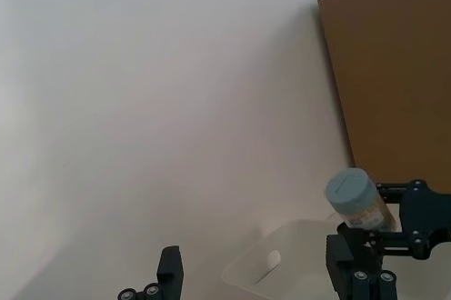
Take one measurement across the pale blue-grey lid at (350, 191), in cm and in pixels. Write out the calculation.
Physical size: about 4.9 cm
Opposite edges: (331, 205), (369, 178)
Size in the image = sqrt((369 - 331)^2 + (205 - 178)^2) = 47 px
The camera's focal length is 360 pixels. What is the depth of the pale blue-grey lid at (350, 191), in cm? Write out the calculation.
Distance = focal length * physical size / size in the image = 360 * 4.9 / 47 = 37.5 cm
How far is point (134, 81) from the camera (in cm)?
53.4
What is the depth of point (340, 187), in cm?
39.0
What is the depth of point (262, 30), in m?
0.721
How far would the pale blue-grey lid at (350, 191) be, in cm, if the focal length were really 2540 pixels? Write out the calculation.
Distance = focal length * physical size / size in the image = 2540 * 4.9 / 47 = 264.8 cm
